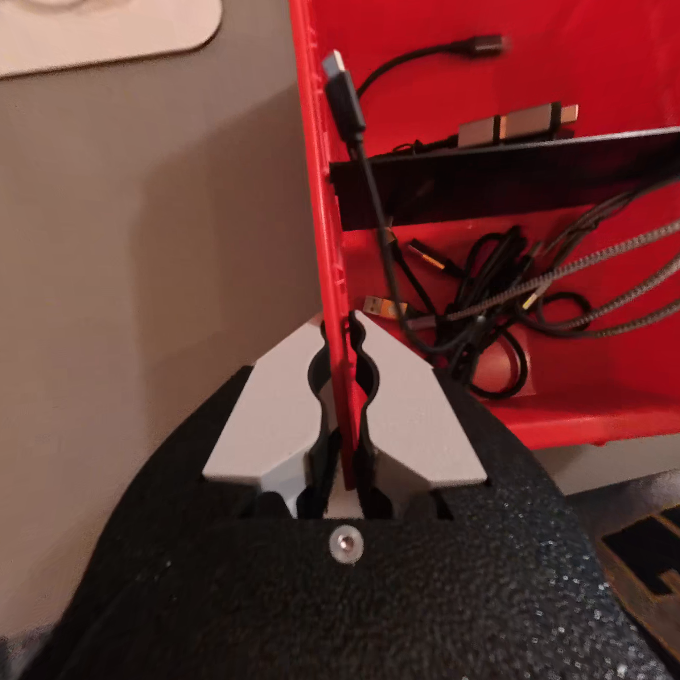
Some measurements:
Please determine how far apart the grey metal hub near (511, 127) and the black divider near (503, 181) are.
(A) 1.4 inches
(B) 0.6 inches
(C) 0.3 inches
(D) 2.9 inches
(A) 1.4 inches
Please determine how far apart pixel (99, 248) and pixel (397, 251) are.
(A) 8.7 inches
(B) 32.0 inches
(C) 16.7 inches
(A) 8.7 inches
Please determine how far apart the black USB-C plug near (343, 98) and pixel (295, 178) are.
(A) 6.0 inches
(B) 9.2 inches
(C) 2.6 inches
(D) 3.9 inches
(D) 3.9 inches
Please determine how far apart the beige mat near (100, 27) and pixel (542, 240) are.
(A) 14.2 inches
(B) 25.0 inches
(C) 4.6 inches
(D) 8.1 inches
(A) 14.2 inches
Please determine how far apart the red bin near (560, 415) and pixel (148, 273) are.
(A) 11.3 inches
(B) 23.1 inches
(A) 11.3 inches
Please determine how far apart pixel (112, 139) and pixel (93, 412) are.
(A) 18.1 inches
(B) 27.1 inches
(C) 8.1 inches
(D) 12.1 inches
(C) 8.1 inches
